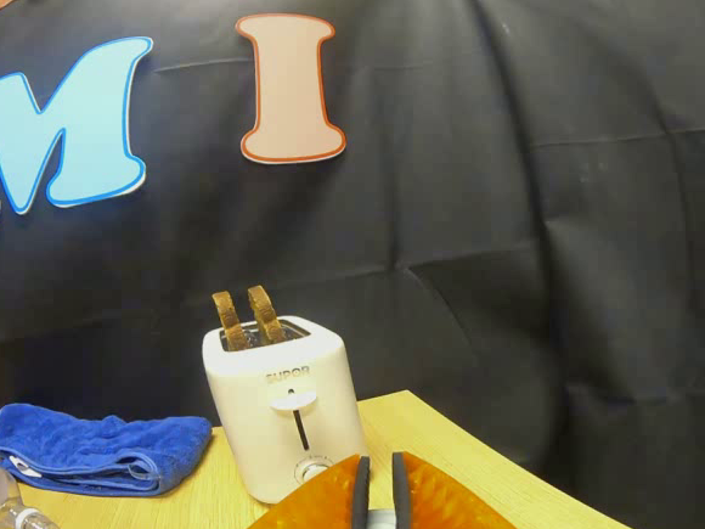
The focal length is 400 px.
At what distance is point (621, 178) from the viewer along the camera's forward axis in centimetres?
39.4

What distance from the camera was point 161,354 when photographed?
46.5 centimetres

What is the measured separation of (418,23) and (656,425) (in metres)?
0.820

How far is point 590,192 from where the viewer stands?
0.426 meters

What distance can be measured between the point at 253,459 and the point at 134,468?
152 millimetres

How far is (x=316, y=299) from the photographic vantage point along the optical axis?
54.6 centimetres

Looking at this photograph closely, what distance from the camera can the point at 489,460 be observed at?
0.316 meters

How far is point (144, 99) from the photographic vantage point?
0.448 meters

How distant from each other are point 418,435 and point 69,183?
22.19 inches

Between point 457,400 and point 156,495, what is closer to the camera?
point 156,495

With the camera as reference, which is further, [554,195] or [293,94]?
[293,94]

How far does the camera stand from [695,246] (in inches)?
12.82

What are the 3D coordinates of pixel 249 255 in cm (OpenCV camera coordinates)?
(-13.9, -1.4, 51.6)

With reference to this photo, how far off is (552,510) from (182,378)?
46.8cm

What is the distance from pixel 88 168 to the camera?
412mm

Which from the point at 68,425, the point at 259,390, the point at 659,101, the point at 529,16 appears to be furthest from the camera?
the point at 529,16

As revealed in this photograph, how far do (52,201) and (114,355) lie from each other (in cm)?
24.8

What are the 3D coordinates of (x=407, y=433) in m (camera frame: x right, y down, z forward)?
(0.063, 0.222, 0.411)

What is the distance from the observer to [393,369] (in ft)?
1.897

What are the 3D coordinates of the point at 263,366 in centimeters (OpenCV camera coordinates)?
(-6.9, 8.8, 28.5)

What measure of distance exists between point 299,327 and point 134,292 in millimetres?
236

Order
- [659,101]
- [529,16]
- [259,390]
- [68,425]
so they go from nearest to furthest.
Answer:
[259,390] → [659,101] → [68,425] → [529,16]

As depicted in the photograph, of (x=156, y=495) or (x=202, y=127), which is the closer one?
(x=156, y=495)
